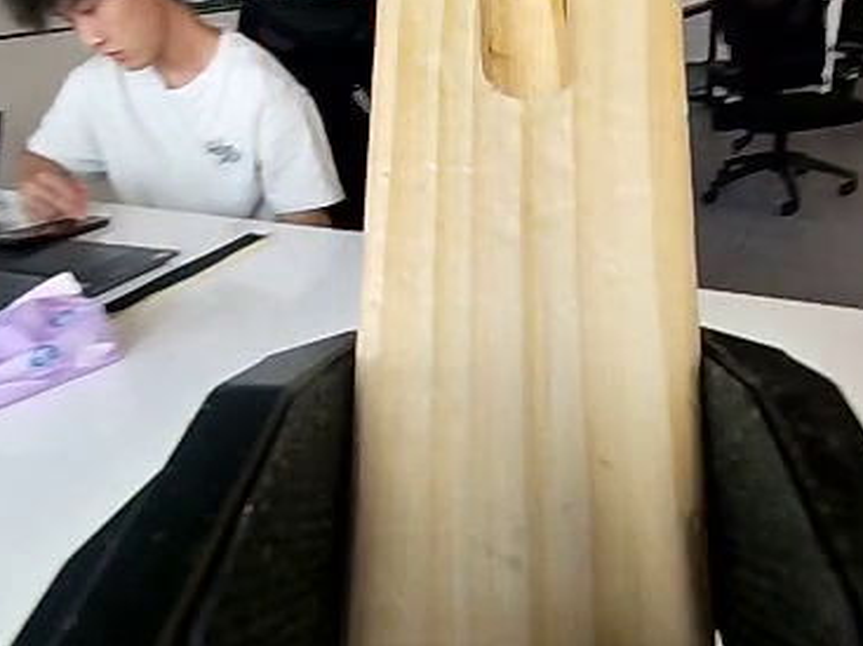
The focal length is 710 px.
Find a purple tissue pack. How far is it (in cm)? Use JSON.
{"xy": [50, 337], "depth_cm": 63.7}
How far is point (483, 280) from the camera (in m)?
0.084
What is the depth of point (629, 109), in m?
0.087
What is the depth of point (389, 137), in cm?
9.0
